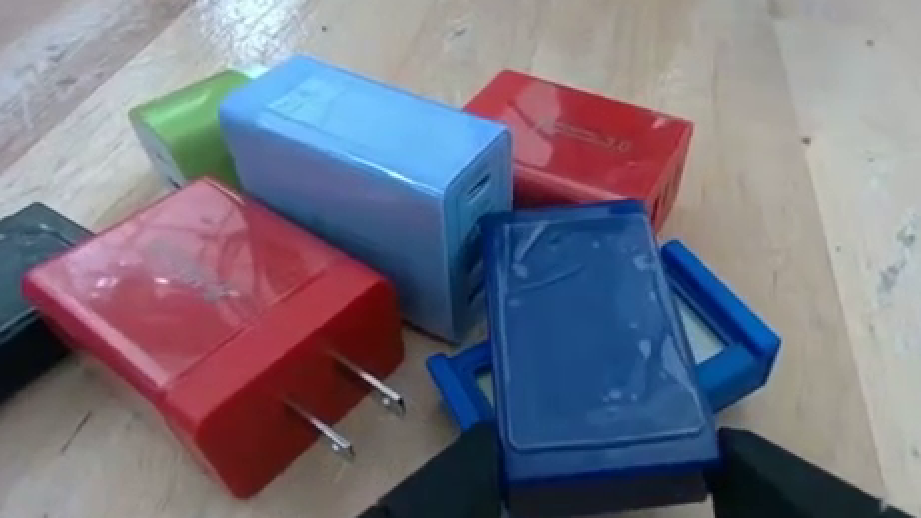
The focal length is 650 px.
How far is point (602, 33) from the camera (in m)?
0.254
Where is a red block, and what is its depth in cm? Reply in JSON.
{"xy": [580, 145], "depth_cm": 15.8}
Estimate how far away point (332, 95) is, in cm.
13.5
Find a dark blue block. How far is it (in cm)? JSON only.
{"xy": [590, 347], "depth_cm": 11.2}
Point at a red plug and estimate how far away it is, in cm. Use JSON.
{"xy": [202, 307], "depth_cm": 12.0}
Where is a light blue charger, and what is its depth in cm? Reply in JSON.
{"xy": [370, 177], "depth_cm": 12.2}
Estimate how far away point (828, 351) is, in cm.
15.4
